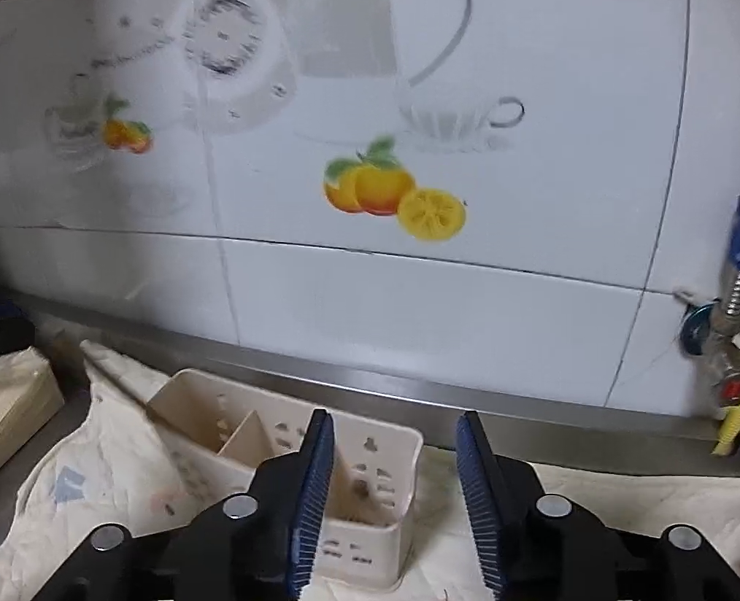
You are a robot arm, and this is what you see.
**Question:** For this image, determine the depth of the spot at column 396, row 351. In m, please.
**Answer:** 0.342

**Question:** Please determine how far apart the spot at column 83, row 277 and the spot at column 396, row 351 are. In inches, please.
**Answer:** 14.1

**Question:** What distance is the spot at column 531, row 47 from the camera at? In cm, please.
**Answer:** 21.0

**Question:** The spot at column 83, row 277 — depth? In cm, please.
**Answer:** 43.0

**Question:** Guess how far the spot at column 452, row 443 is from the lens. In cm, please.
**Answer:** 33.7

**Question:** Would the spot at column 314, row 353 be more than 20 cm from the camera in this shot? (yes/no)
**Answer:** yes

